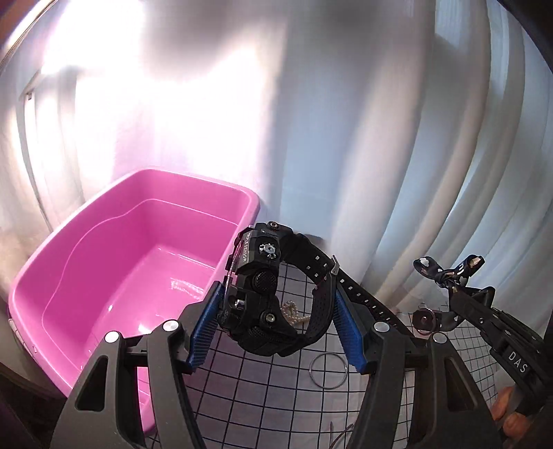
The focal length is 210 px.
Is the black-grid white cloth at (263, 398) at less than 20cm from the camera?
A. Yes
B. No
B.
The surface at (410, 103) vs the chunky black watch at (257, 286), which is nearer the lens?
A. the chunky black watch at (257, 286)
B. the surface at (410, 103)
A.
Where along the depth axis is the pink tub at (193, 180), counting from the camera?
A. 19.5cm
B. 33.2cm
B.
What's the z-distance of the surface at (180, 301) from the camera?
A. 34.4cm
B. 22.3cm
A.
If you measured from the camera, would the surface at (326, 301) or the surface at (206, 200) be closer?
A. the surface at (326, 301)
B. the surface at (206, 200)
A.
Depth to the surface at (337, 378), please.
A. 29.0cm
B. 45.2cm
A.
